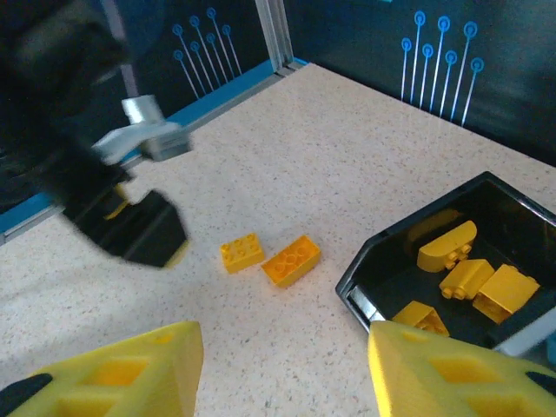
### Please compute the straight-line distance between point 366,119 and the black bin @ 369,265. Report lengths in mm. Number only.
299

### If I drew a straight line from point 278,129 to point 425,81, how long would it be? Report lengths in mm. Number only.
235

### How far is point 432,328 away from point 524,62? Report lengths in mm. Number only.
314

